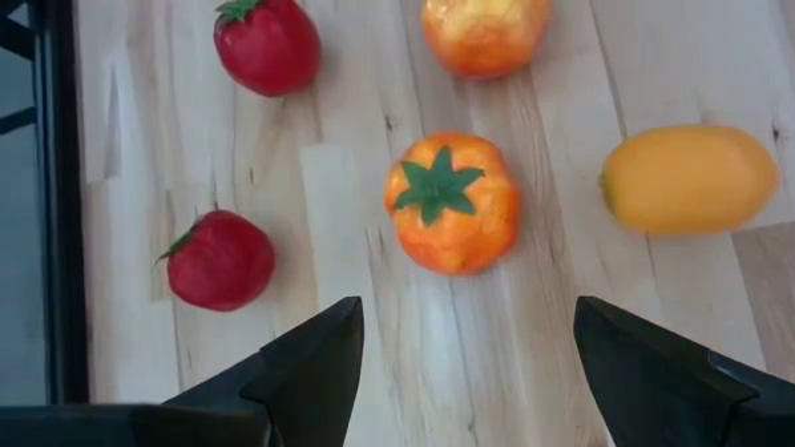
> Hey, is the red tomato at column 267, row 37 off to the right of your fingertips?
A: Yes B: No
B
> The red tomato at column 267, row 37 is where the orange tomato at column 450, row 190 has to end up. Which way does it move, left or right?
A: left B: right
A
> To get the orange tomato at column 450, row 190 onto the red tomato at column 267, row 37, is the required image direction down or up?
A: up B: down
A
